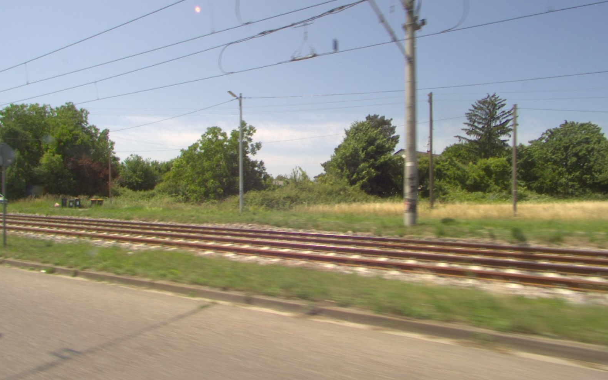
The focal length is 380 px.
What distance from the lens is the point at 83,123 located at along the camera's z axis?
170ft

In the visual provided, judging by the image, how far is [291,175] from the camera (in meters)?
40.4

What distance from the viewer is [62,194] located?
4467 centimetres

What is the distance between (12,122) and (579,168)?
300 feet

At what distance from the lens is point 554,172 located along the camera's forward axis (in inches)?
3052

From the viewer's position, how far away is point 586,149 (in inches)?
2902

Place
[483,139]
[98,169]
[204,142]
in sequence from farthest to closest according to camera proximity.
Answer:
[483,139]
[98,169]
[204,142]

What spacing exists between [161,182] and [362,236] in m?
49.7

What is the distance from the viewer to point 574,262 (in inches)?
339

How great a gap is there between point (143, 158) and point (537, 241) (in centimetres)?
5207

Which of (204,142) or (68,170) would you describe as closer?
(204,142)

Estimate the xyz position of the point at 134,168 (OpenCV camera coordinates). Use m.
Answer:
(-24.16, -2.96, 52.92)

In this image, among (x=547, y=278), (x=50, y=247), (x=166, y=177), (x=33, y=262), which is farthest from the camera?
(x=166, y=177)

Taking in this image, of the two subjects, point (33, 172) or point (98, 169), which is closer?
point (33, 172)

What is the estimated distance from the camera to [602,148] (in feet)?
238

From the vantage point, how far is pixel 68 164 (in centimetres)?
4532

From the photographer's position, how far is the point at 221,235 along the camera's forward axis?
40.1 feet

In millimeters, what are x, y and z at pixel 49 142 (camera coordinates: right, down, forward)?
(-32056, -5709, 46204)

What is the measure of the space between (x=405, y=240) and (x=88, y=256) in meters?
8.64

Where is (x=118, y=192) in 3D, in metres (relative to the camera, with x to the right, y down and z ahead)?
(-23.91, 0.35, 47.61)

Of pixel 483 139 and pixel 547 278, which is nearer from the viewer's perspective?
pixel 547 278

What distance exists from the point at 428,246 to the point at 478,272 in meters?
3.85

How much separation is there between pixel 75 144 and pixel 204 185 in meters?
21.3
